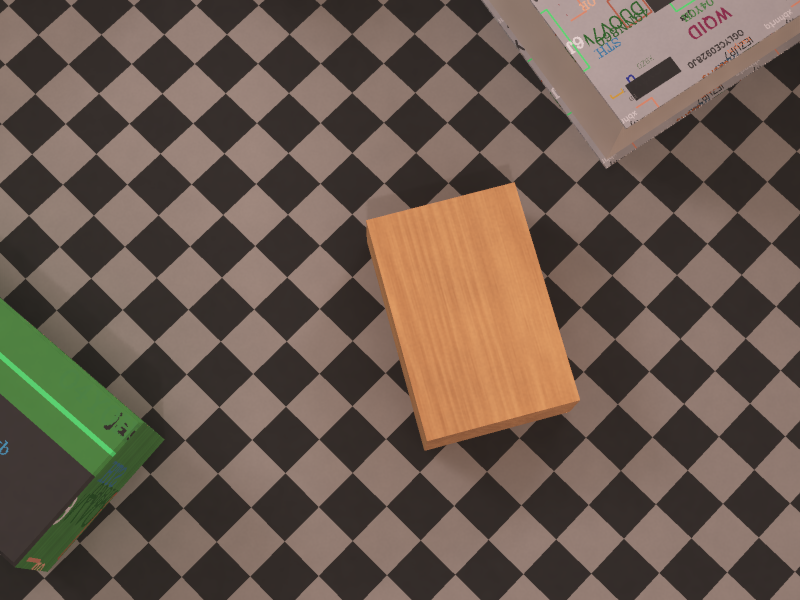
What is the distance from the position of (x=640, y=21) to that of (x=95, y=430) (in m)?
0.18

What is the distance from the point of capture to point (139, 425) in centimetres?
34.3

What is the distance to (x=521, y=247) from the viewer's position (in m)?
0.37

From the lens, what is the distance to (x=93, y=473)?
340mm

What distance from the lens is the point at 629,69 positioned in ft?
1.20

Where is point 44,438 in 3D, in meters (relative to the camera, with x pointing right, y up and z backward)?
(-0.087, -0.034, -0.341)

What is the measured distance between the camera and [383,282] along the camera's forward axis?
0.37 m

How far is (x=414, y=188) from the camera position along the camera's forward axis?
1.294ft

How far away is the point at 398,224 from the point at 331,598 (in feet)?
0.33

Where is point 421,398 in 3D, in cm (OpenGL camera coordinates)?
(0.6, -2.5, -35.9)

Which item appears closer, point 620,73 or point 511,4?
point 620,73

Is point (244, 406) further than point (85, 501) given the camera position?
Yes

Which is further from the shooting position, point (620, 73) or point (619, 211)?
point (619, 211)

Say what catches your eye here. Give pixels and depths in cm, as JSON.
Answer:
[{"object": "block", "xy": [470, 316], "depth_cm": 36.5}]

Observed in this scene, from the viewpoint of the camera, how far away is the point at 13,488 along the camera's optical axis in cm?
33.9

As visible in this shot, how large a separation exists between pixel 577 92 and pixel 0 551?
194 millimetres

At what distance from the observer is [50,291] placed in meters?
0.39

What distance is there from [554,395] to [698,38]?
10.3 centimetres
